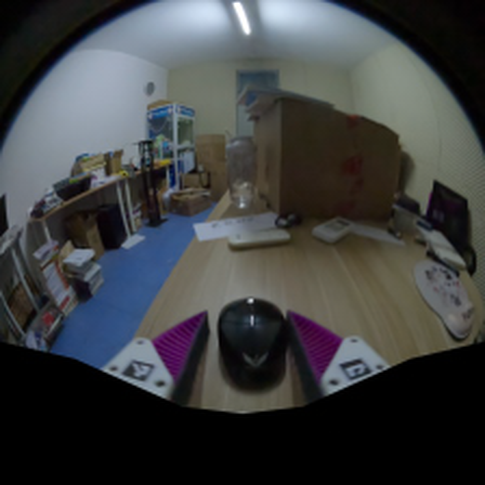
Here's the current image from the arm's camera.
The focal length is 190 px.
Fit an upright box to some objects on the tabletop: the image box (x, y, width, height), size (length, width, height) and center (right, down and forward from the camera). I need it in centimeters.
- black computer mouse: [219, 297, 69, 91]; [7.9, 6.2, 4.2]; [1.0, 9.4, 16.0] cm

